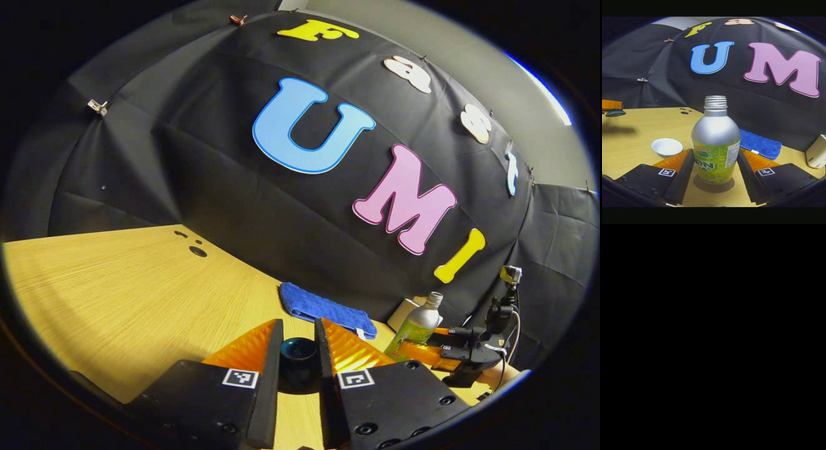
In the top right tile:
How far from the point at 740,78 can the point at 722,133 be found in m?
0.411

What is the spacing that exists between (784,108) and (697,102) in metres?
0.525

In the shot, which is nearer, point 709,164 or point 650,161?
point 709,164

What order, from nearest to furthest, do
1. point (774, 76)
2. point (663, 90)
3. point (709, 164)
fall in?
point (709, 164)
point (774, 76)
point (663, 90)

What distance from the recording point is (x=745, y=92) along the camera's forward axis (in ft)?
1.430

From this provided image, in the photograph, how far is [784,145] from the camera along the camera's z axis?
36.7 cm

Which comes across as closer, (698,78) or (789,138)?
(789,138)

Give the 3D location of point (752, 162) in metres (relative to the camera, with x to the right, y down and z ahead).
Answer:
(0.048, 0.069, 0.091)

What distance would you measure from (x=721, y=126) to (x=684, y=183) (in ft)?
0.280

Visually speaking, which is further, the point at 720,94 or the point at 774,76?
the point at 720,94

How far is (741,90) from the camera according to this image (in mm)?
446

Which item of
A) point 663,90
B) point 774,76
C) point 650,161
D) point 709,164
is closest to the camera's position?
point 709,164

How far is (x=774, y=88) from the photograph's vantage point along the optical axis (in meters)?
0.343

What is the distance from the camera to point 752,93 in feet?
1.351

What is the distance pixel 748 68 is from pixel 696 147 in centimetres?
44.2

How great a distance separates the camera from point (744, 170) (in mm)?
87

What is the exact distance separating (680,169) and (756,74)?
1.516 ft

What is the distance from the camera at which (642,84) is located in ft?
1.817

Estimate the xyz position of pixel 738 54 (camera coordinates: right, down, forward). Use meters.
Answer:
(0.126, -0.348, 0.382)

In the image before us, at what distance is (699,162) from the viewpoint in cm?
11.2

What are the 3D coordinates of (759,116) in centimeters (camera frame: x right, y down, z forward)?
(21.8, 1.9, 42.0)

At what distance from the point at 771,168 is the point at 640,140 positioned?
0.336 m

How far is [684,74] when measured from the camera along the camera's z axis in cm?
59.1
